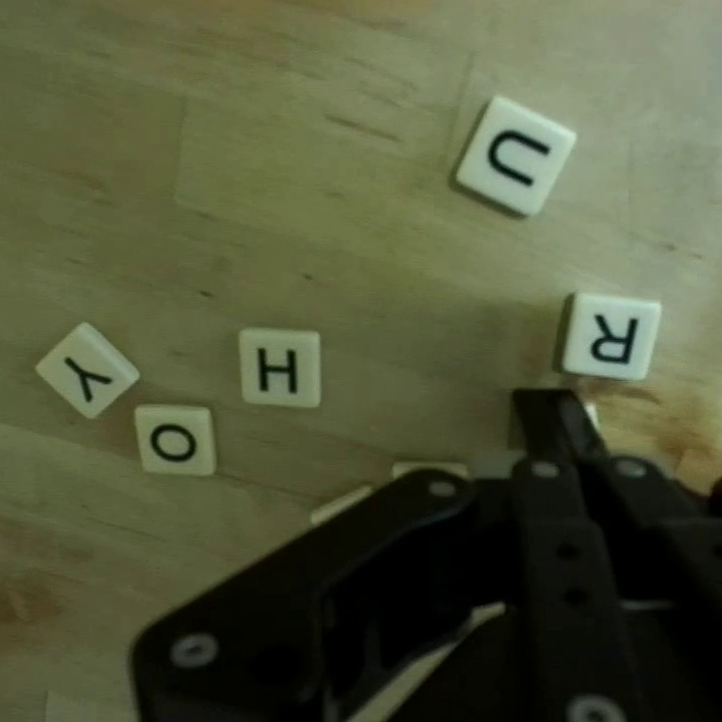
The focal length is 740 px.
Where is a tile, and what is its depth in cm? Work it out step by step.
Position in the image: (519, 146)
Endpoints: (494, 200), (536, 113)
Size in pixels = sqrt((536 - 494)^2 + (200 - 113)^2) = 97 px
Actual size: about 1.9 cm
Distance from the camera = focal length * actual size / size in pixels = 740 * 1.9 / 97 = 14.5 cm
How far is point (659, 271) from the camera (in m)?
0.159
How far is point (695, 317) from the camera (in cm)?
16.3
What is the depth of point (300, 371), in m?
0.173
